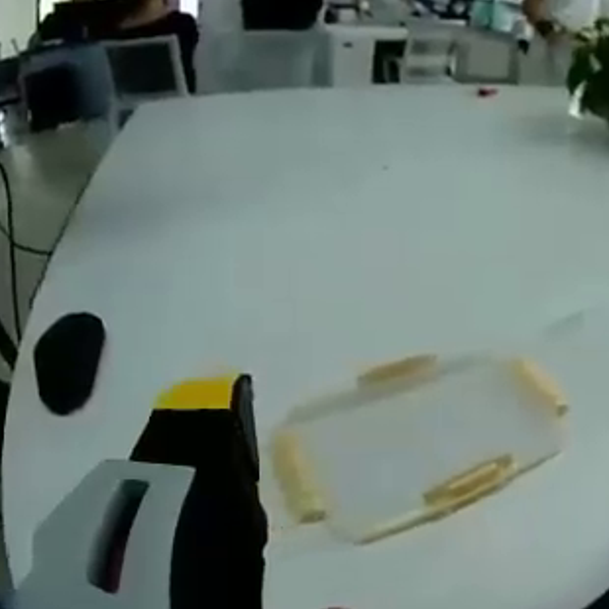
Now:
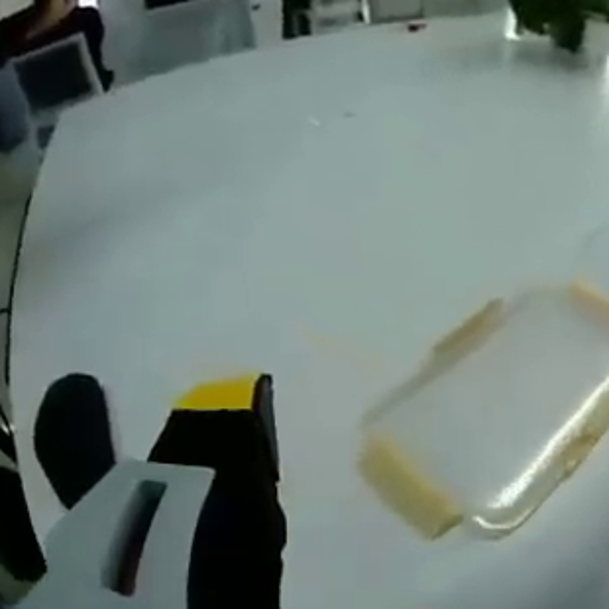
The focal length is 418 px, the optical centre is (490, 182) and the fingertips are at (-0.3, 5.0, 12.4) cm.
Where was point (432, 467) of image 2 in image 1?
[319, 473]
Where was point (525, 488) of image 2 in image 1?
[388, 515]
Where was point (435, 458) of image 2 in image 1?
[326, 465]
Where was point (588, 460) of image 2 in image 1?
[459, 513]
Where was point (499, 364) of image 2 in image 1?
[416, 411]
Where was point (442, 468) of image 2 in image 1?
[327, 476]
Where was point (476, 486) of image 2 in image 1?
[348, 499]
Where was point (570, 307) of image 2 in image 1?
[506, 381]
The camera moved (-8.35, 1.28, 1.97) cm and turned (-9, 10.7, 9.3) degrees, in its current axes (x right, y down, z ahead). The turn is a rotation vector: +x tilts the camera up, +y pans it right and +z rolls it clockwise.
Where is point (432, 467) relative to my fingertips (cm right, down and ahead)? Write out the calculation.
Same point in image 1: (319, 473)
Lens distortion: too large to triangulate
Depth by eye ≈ 18.5 cm
Right of the camera ≈ -3.1 cm
Down from the camera ≈ 15.3 cm
Offset = (right, down, depth) - fingertips = (-3.1, 15.3, 18.5) - (-0.3, 5.0, 12.4) = (-2.8, 10.3, 6.1) cm
Is that point where the fingertips would close? no
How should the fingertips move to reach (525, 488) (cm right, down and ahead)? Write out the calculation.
Same point in image 1: (388, 515)
Lens distortion: too large to triangulate
Depth by eye ≈ 17.8 cm
Right of the camera ≈ 1.9 cm
Down from the camera ≈ 16.3 cm
Offset = (right, down, depth) - fingertips = (1.9, 16.3, 17.8) - (-0.3, 5.0, 12.4) = (2.2, 11.3, 5.4) cm
Is that point where the fingertips would close? no
